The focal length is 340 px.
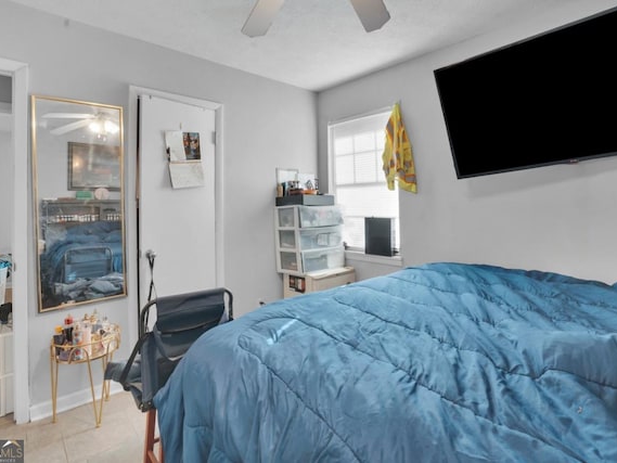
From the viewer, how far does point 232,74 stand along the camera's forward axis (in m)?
3.06

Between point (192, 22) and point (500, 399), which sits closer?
point (500, 399)

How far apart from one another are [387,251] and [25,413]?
292 centimetres

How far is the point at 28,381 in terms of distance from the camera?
2.10 m

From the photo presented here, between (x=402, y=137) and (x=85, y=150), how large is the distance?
2.48 meters

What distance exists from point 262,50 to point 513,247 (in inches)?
97.1

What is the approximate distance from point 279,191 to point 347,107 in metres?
1.14

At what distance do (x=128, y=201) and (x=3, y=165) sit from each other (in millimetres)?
3746

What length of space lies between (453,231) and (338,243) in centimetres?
114

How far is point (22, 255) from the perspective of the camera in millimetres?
2079

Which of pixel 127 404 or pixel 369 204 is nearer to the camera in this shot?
pixel 127 404

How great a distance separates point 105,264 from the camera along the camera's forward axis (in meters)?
2.37

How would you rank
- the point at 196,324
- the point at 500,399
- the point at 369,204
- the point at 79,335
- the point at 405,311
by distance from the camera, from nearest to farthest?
the point at 500,399, the point at 405,311, the point at 196,324, the point at 79,335, the point at 369,204

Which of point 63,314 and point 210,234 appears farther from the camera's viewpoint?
point 210,234

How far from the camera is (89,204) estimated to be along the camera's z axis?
2294 mm

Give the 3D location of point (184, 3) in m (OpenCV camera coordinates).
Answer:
(-0.77, -1.42, 2.10)

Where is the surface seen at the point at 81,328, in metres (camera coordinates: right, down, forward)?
(-1.43, 0.61, 2.11)

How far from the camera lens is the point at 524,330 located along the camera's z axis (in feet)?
3.66

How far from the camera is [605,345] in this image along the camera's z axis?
2.71 feet

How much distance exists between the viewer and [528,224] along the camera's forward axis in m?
2.44

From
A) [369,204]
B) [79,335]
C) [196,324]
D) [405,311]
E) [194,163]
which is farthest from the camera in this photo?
[369,204]

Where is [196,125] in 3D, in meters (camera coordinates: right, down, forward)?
(-0.93, -0.89, 2.80)

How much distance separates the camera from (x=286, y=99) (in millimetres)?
3512
